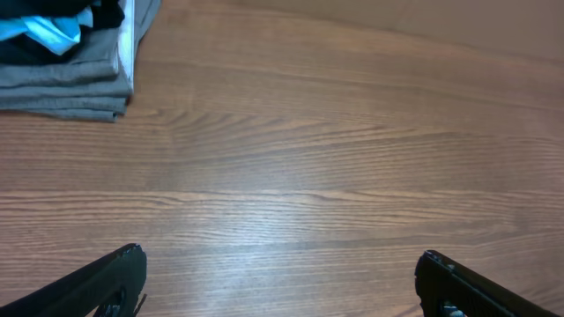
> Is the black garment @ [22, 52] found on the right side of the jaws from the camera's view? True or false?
False.
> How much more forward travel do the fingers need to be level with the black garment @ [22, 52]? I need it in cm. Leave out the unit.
25.9
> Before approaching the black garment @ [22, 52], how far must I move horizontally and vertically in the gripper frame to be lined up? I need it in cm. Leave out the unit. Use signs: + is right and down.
[-28.6, -4.1]
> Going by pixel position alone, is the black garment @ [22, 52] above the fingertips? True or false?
True.
